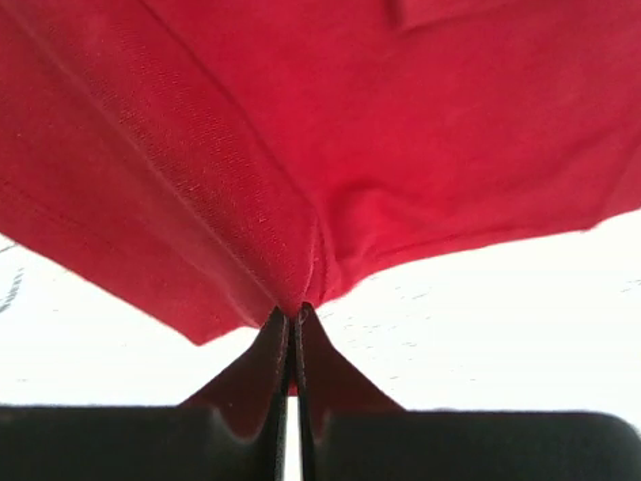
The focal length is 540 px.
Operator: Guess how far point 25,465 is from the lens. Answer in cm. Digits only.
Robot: 3.1
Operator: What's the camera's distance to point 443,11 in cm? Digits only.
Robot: 18.6
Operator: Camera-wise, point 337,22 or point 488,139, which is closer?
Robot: point 337,22
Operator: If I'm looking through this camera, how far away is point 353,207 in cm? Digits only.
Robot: 21.8
